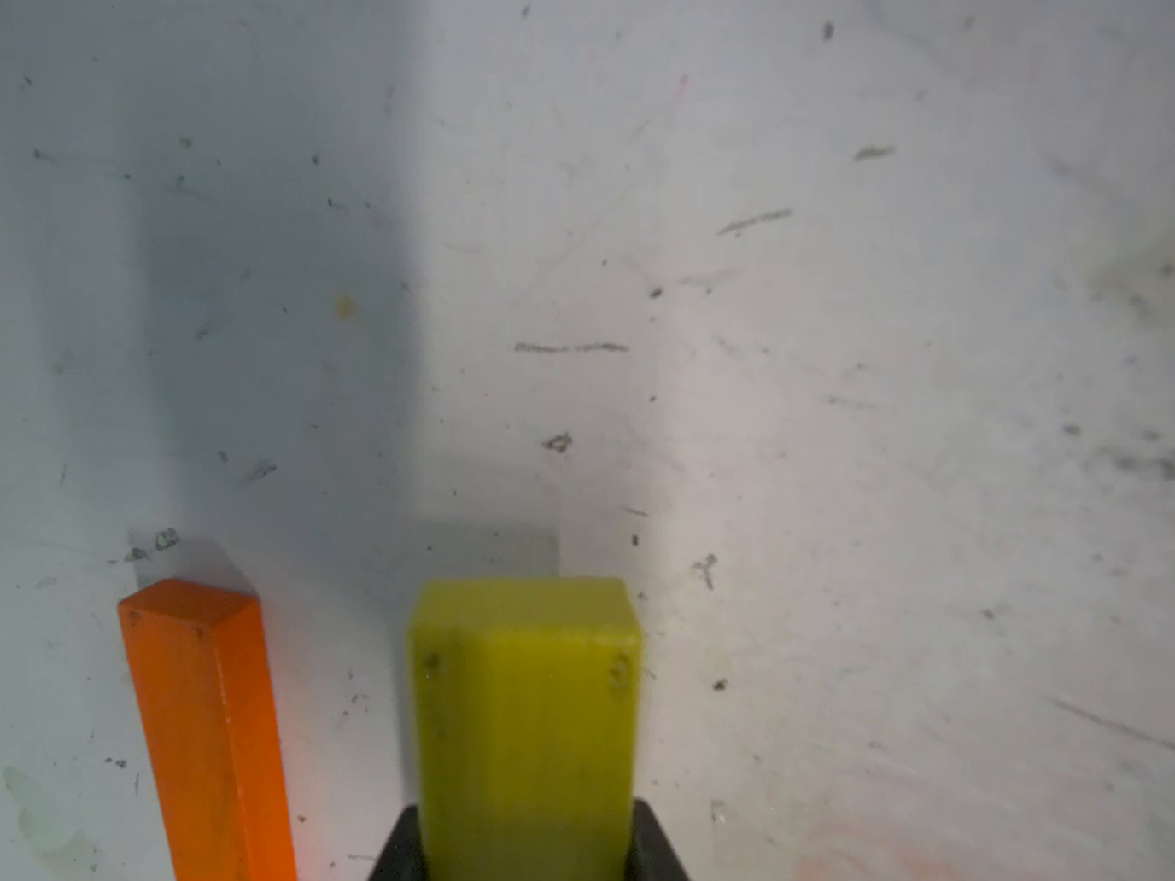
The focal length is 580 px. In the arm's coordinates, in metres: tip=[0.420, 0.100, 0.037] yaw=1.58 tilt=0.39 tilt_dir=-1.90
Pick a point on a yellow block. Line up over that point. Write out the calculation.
Yellow block: at (526, 784)
Going straight down, the gripper lands at: (517, 825)
Gap right in the image ≈ 0.005 m
Gap up in the image ≈ 0.020 m
Image right, in the arm's axes = (cos(yaw), sin(yaw)) = (cos(1.58), sin(1.58)) = (-0.009, 1.000)
Image up, in the arm's axes = (-sin(yaw), cos(yaw)) = (-1.000, -0.009)
Move = gap right * image right + gap up * image up = 0.005 * (-0.009, 1.000) + 0.020 * (-1.000, -0.009) = (-0.020, 0.005) m
New position = tip + move = (0.420, 0.100) + (-0.020, 0.005) = (0.400, 0.105) m
Distance to move = sqrt((-0.020)^2 + 0.005^2) = 0.021 m
Lined up before moving (within 0.02 m)? 0.021 >= 0.02, so no
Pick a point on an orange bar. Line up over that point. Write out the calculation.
Orange bar: at (190, 628)
Going straight down, the gripper lands at: (517, 825)
Gap right in the image ≈ -0.079 m
Gap up in the image ≈ 0.013 m
Image right, in the arm's axes = (cos(yaw), sin(yaw)) = (cos(1.58), sin(1.58)) = (-0.009, 1.000)
Image up, in the arm's axes = (-sin(yaw), cos(yaw)) = (-1.000, -0.009)
Move = gap right * image right + gap up * image up = -0.079 * (-0.009, 1.000) + 0.013 * (-1.000, -0.009) = (-0.012, -0.079) m
New position = tip + move = (0.420, 0.100) + (-0.012, -0.079) = (0.408, 0.021) m
Distance to move = sqrt((-0.012)^2 + (-0.079)^2) = 0.080 m
Lined up before moving (within 0.02 m)? 0.080 >= 0.02, so no
